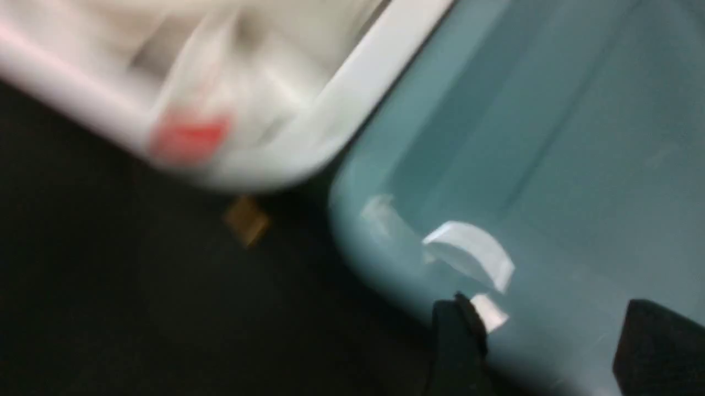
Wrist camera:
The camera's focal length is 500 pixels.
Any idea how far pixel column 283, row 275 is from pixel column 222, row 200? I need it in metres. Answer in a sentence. Pixel column 283, row 275 and pixel column 222, row 200 sit about 0.046m from each other.
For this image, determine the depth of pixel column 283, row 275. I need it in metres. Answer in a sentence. The picture puts pixel column 283, row 275 at a depth of 0.233m.
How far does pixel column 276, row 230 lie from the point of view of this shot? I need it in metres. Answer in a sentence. The range from the camera to pixel column 276, row 230 is 0.236m.
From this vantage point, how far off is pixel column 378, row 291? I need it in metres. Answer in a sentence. Along the camera's viewing axis, pixel column 378, row 291 is 0.225m out.
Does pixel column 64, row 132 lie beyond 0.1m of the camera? yep
